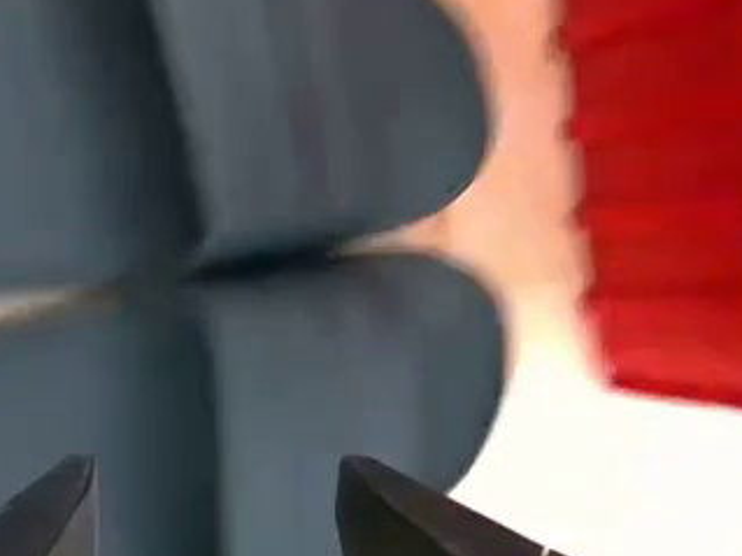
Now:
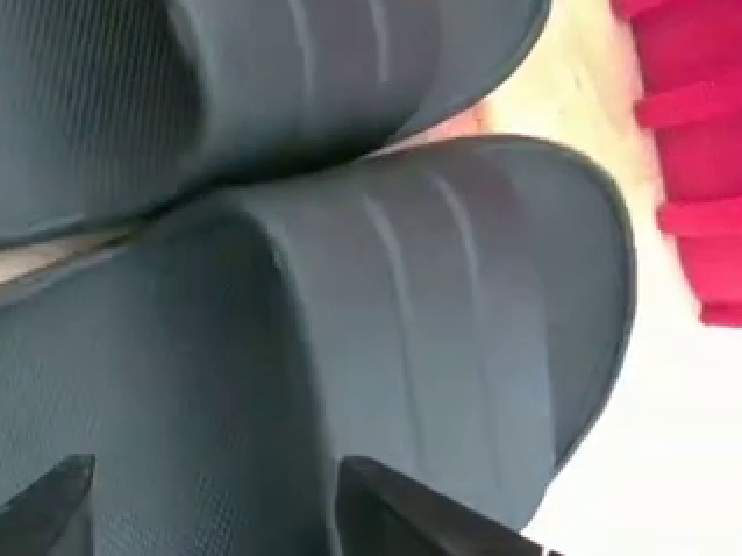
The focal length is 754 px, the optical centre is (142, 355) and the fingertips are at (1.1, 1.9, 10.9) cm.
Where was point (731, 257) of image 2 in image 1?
[636, 341]
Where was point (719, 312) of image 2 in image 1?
[623, 383]
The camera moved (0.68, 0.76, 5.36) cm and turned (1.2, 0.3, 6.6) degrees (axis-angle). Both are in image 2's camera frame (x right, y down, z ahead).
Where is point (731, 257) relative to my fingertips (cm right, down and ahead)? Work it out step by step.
Same point in image 1: (636, 341)
Lens distortion: small
With the camera's turn undone = (636, 341) rotated by (-1.2, -0.3, -6.6) degrees = (626, 301)
Parallax in x = 626 - 731 = -105 px
Pixels from centre = 626 - 142 = 484 px
Depth = (focal length × move right - pixels from centre × move ahead) / parallax = (754 × 0.68 - 484 × 5.36) / (-105) = (512.72 - 2594.24) / (-105) = -2081.52 / (-105) = 19.8 cm
Right of the camera ≈ 15.7 cm
Down from the camera ≈ -2.6 cm
From the fingertips = (right, down, depth) - fingertips = (15.7, -2.6, 19.8) - (1.1, 1.9, 10.9) = (14.6, -4.5, 8.9) cm
Between the fingers? no
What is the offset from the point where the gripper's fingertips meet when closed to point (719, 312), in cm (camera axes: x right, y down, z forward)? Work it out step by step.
Same point in image 1: (623, 383)
Lens distortion: small
With the camera's turn undone = (623, 383) rotated by (-1.2, -0.3, -6.6) degrees = (619, 344)
Parallax in x = 619 - 719 = -100 px
Pixels from centre = 619 - 142 = 477 px
Depth = (focal length × move right - pixels from centre × move ahead) / parallax = (754 × 0.68 - 477 × 5.36) / (-100) = (512.72 - 2556.72) / (-100) = -2044 / (-100) = 20.4 cm
Right of the camera ≈ 15.8 cm
Down from the camera ≈ -1.2 cm
From the fingertips = (right, down, depth) - fingertips = (15.8, -1.2, 20.4) - (1.1, 1.9, 10.9) = (14.7, -3.1, 9.5) cm
Between the fingers? no
